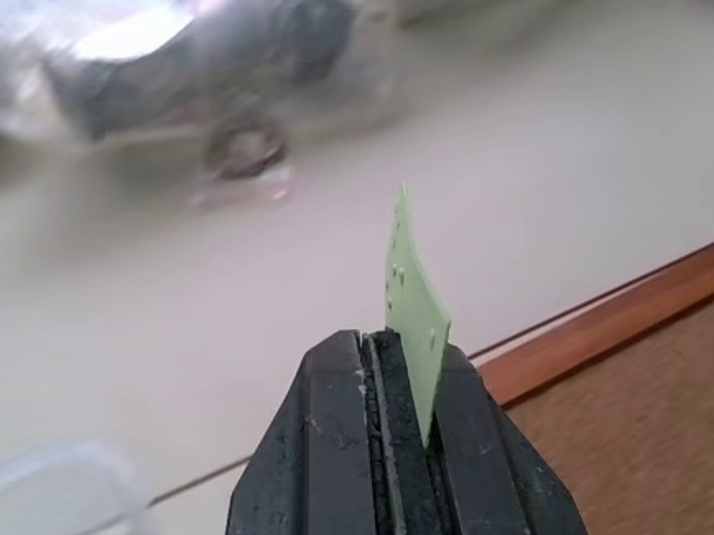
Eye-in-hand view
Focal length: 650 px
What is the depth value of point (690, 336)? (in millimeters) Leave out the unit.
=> 248
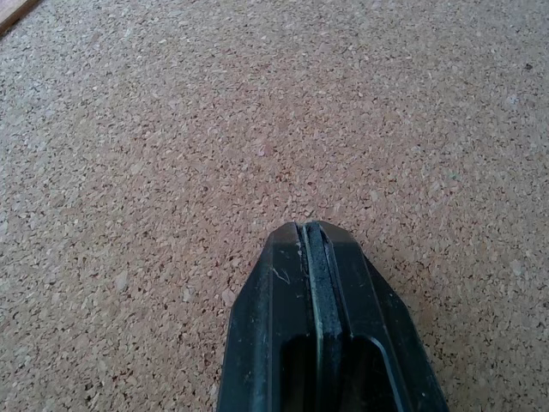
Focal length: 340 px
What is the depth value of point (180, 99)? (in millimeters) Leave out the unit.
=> 128
